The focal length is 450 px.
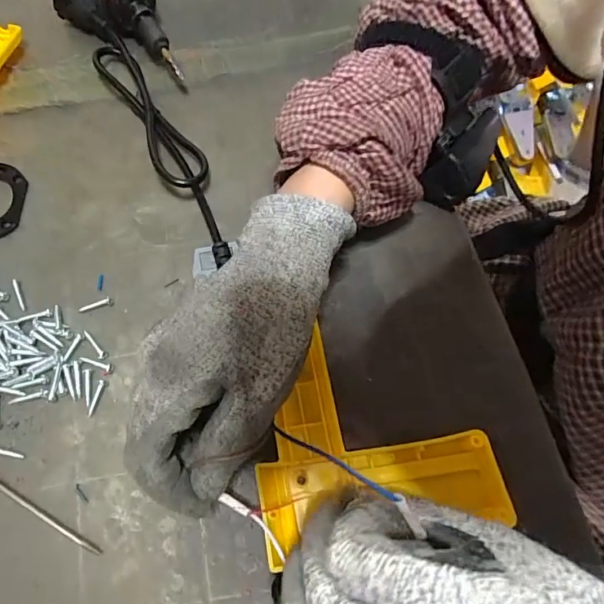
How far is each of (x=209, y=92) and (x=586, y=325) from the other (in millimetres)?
288

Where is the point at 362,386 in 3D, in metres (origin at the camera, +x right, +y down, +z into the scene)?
(0.031, 0.049, 0.279)

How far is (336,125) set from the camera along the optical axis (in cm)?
22.9

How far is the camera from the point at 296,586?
187 mm

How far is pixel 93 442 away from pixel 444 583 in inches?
7.46

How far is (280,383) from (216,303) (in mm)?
47

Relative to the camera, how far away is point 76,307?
26.7cm

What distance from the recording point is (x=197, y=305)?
0.207 meters

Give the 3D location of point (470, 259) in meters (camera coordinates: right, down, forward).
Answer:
(0.101, -0.028, 0.308)

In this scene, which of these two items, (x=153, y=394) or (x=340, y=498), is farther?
(x=340, y=498)

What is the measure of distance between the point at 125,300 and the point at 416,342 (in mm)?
183

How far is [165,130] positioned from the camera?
303mm

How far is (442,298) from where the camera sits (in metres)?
0.299

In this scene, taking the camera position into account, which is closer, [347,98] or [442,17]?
[347,98]

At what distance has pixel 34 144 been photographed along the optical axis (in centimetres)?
29.6

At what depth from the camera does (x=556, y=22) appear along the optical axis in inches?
10.19

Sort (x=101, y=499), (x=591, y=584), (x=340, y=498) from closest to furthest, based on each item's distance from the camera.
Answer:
1. (x=591, y=584)
2. (x=340, y=498)
3. (x=101, y=499)

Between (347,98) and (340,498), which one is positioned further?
(347,98)

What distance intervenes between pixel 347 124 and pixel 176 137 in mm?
137

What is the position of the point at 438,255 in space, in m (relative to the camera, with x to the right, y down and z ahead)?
(0.082, -0.031, 0.308)

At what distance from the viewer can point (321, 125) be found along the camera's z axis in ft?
0.756

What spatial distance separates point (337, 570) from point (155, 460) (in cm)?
8.2

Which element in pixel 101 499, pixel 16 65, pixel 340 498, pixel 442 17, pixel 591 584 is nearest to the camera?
pixel 591 584
